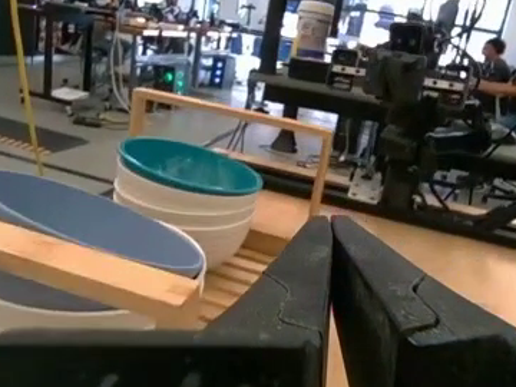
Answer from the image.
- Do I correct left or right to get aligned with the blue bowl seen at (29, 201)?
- left
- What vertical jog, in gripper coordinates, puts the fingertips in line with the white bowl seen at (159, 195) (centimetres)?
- down 11.5cm
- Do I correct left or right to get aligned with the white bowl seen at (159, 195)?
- left
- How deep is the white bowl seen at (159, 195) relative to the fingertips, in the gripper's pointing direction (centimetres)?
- 28.8cm
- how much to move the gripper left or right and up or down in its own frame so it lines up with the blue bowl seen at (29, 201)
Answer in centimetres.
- left 18.5cm and down 7.4cm
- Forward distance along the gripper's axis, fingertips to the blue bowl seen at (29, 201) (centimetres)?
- 18.5cm
